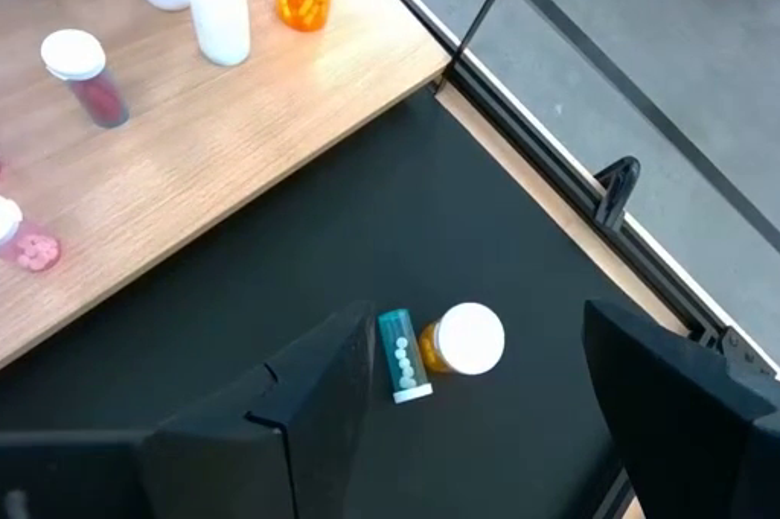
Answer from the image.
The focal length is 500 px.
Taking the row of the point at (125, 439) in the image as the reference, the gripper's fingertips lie above it.
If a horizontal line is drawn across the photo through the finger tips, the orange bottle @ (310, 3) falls above it.
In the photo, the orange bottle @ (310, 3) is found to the left of the gripper.
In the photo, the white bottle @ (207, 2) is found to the left of the gripper.
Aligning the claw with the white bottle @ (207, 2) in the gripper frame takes 15.0 cm to the left and 8.7 cm up.
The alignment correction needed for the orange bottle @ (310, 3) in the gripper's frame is 10.3 cm to the left and 9.1 cm up.
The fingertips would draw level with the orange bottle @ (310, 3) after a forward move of 28.2 cm.
